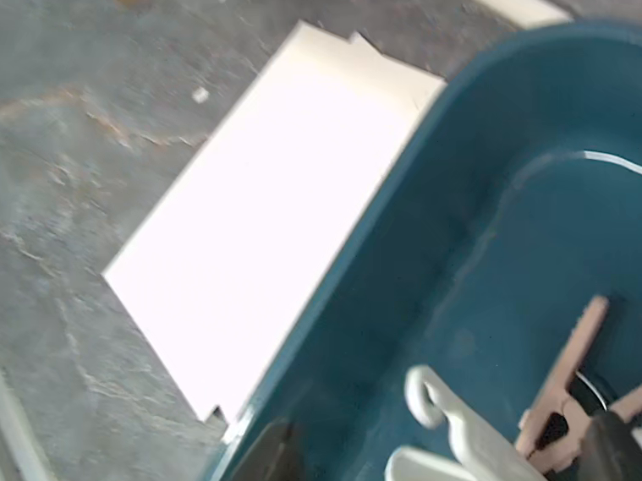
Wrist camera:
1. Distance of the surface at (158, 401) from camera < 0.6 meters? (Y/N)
Y.
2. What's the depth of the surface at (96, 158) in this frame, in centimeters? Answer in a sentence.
Relative to the camera, the surface at (96, 158) sits at a depth of 33.7 centimeters.
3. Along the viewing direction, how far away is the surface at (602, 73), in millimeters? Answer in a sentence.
Seen from the camera, the surface at (602, 73) lies at a depth of 172 millimeters.
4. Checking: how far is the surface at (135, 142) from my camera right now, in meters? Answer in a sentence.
From the lens, the surface at (135, 142) is about 0.327 meters away.
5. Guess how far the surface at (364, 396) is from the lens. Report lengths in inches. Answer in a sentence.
From the lens, the surface at (364, 396) is about 8.5 inches away.
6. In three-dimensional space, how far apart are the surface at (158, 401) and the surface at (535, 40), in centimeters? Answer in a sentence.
The direct distance between the surface at (158, 401) and the surface at (535, 40) works out to 21.1 centimeters.
